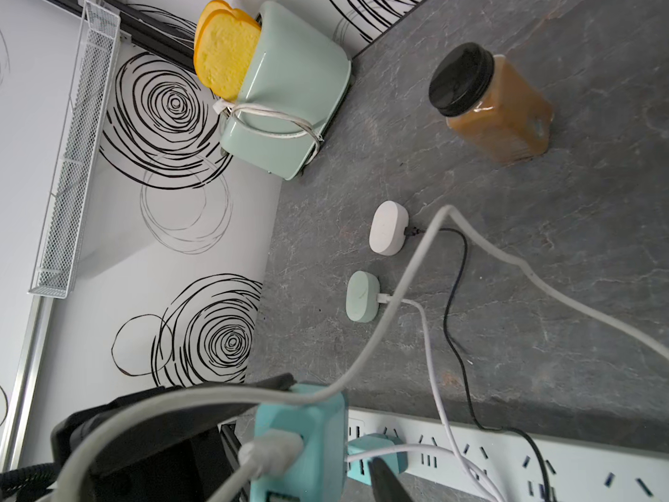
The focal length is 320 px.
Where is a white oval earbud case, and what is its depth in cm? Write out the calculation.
Pixel: (388, 229)
Edges: (371, 224), (405, 232)
Span in the image = √((405 - 371)² + (232 - 224)²) = 35 px
Actual span ≈ 4.6 cm
Depth = focal length × actual span / span in the image = 320 × 4.6 / 35 = 42.1 cm
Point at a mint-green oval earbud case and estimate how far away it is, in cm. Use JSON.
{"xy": [363, 297], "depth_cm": 39.7}
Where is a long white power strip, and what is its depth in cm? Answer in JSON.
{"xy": [597, 461], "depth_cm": 18.3}
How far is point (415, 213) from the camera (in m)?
0.394
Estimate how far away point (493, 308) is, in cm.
28.4
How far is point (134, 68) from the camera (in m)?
0.645
